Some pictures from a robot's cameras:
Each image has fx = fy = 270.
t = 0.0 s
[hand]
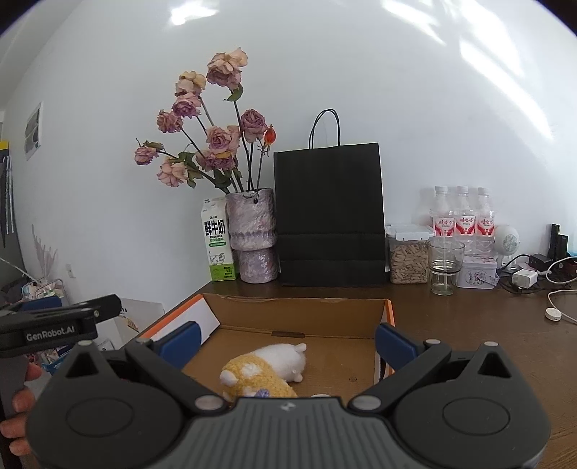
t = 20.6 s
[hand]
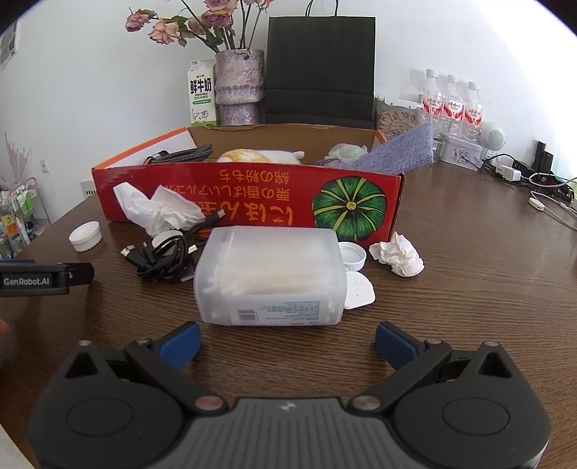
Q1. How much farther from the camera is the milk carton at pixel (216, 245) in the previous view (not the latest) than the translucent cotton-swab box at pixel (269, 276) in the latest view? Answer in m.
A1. 0.583 m

